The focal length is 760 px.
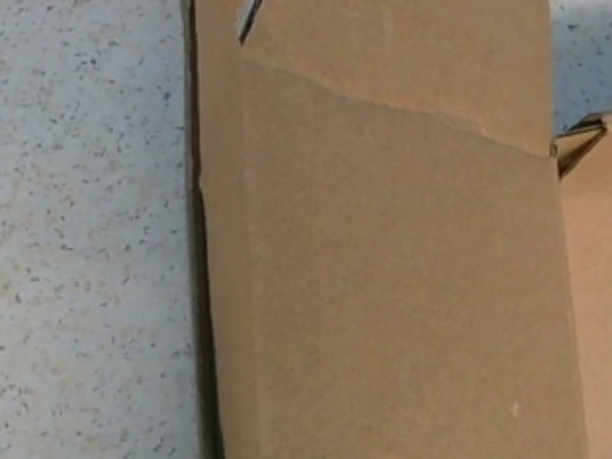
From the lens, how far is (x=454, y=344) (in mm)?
238

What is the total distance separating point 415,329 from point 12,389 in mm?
166

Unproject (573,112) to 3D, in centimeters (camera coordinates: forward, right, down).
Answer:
(36.6, 12.1, -5.3)

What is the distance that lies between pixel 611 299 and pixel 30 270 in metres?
0.233

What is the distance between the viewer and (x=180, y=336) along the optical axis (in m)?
0.309

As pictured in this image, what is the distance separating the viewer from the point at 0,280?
303 millimetres

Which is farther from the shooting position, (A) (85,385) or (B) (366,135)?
(A) (85,385)

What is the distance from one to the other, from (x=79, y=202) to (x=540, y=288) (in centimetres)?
18.6

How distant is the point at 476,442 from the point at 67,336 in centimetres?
16.2

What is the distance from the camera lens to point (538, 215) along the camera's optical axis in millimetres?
287

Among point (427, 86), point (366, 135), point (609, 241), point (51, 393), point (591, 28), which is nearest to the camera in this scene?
point (366, 135)

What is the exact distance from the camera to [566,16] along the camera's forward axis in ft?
1.245

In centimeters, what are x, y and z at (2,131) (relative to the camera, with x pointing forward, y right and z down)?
(32.0, -13.3, -4.3)

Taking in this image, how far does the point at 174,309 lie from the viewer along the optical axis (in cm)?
31.2

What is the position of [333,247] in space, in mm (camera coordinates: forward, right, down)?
(205, 7, 5)

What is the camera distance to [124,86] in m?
0.335

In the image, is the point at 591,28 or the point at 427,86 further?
the point at 591,28

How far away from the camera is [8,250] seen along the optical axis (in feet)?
1.006

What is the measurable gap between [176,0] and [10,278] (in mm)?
148

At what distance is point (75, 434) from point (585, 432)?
19.4 cm

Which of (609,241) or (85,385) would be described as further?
(609,241)

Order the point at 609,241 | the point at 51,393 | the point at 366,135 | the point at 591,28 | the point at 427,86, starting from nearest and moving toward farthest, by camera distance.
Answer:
the point at 366,135
the point at 427,86
the point at 51,393
the point at 609,241
the point at 591,28

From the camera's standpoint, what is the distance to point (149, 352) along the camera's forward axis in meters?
0.305
